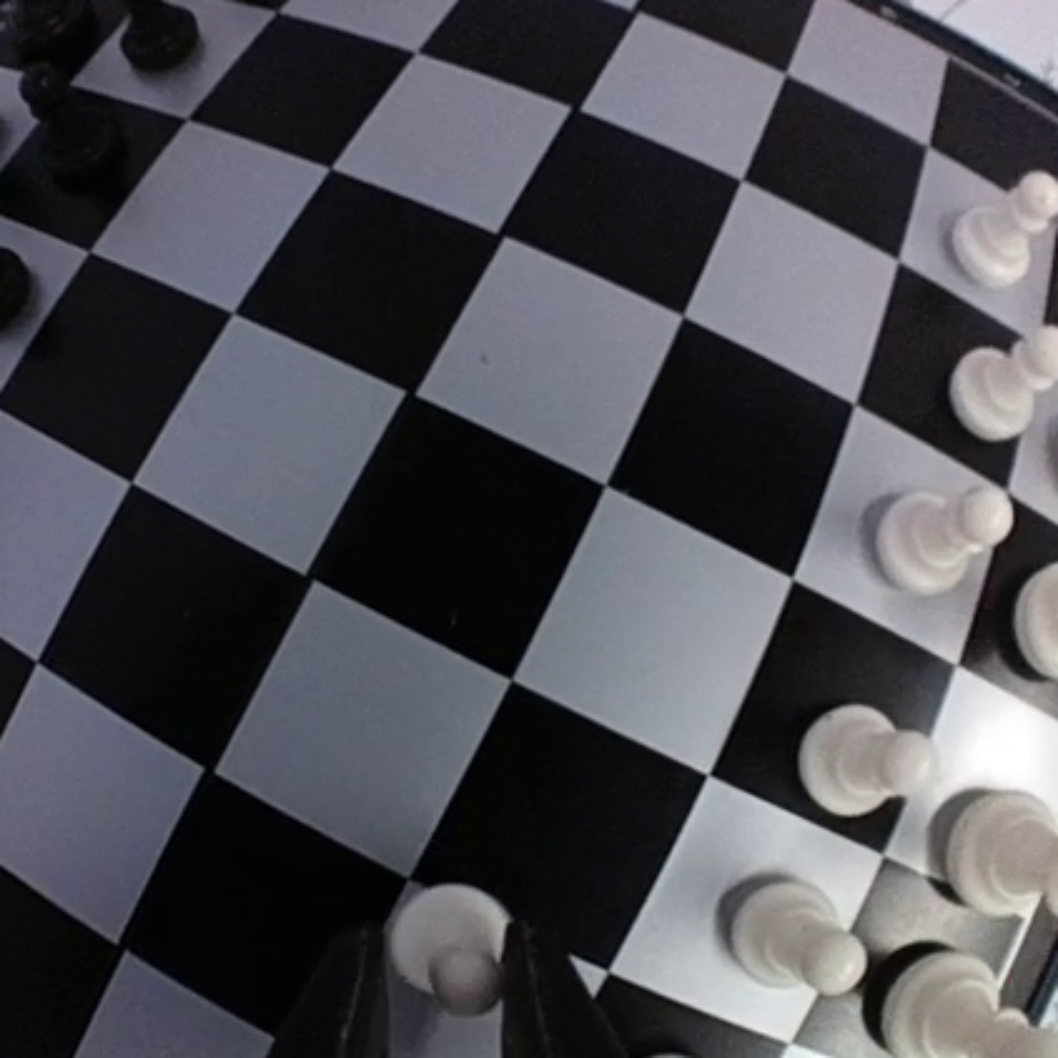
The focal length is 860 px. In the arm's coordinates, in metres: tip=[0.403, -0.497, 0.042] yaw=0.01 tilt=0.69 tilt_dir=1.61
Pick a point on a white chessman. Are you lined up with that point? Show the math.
White chessman: pixel (994, 384)
Going straight down, the gripper lands at: (447, 962)
Gap right in the image ≈ 0.090 m
Gap up in the image ≈ 0.079 m
Image right, in the arm's axes = (cos(yaw), sin(yaw)) = (cos(0.01), sin(0.01)) = (1.000, 0.010)
Image up, in the arm's axes = (-sin(yaw), cos(yaw)) = (-0.010, 1.000)
Move = gap right · image right + gap up · image up = 0.090 · (1.000, 0.010) + 0.079 · (-0.010, 1.000) = (0.089, 0.080) m
Target = tip + move = (0.403, -0.497) + (0.089, 0.080) = (0.492, -0.417) m
Distance to move = √(0.089² + 0.080²) = 0.120 m
Lined up (within 0.02 m)? 0.120 ≥ 0.02, so no
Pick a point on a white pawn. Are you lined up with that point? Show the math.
White pawn: pixel (994, 234)
Going straight down, the gripper lands at: (447, 962)
Gap right in the image ≈ 0.098 m
Gap up in the image ≈ 0.108 m
Image right, in the arm's axes = (cos(yaw), sin(yaw)) = (cos(0.01), sin(0.01)) = (1.000, 0.010)
Image up, in the arm's axes = (-sin(yaw), cos(yaw)) = (-0.010, 1.000)
Move = gap right · image right + gap up · image up = 0.098 · (1.000, 0.010) + 0.108 · (-0.010, 1.000) = (0.097, 0.109) m
Target = tip + move = (0.403, -0.497) + (0.097, 0.109) = (0.500, -0.388) m
Distance to move = √(0.097² + 0.109²) = 0.146 m
Lined up (within 0.02 m)? 0.146 ≥ 0.02, so no
